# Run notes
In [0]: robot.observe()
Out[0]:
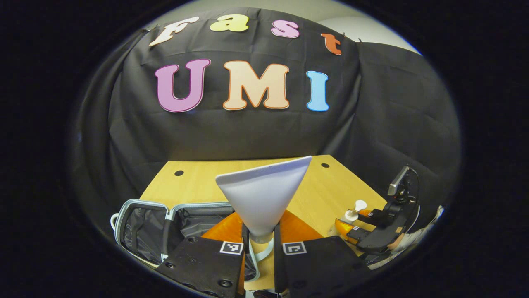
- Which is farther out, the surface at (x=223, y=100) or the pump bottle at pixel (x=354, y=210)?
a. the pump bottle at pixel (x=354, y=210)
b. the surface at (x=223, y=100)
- b
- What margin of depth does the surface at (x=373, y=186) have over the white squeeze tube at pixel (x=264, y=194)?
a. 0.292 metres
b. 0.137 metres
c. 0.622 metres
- c
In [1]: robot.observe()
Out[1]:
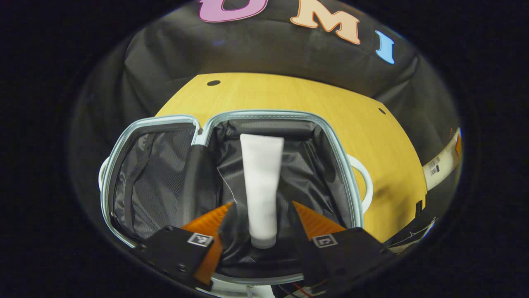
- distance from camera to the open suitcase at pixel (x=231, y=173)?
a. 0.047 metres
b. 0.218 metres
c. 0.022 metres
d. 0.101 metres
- b
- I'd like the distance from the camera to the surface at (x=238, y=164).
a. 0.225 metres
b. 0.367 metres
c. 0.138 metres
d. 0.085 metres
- a
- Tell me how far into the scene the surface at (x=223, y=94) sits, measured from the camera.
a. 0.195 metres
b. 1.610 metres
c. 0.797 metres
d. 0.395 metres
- d
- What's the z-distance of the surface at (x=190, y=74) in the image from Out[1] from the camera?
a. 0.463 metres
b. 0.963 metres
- a
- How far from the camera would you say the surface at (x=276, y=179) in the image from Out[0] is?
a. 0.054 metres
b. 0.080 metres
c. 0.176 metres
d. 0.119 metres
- b
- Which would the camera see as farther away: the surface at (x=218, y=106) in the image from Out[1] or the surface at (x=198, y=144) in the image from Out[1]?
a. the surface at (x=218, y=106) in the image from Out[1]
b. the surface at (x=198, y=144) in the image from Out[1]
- a
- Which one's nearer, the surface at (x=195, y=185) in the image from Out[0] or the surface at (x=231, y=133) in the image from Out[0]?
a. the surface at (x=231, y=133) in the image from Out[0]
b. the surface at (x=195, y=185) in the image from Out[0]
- b
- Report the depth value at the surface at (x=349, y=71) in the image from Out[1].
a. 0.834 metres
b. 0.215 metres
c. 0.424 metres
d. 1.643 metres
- c
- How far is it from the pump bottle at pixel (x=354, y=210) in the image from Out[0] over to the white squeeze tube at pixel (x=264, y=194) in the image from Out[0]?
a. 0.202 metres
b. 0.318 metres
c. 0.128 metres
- b
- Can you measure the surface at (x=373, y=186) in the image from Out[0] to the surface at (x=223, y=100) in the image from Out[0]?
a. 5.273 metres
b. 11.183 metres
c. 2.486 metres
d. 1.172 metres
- d
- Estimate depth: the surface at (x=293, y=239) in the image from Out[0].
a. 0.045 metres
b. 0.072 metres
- b
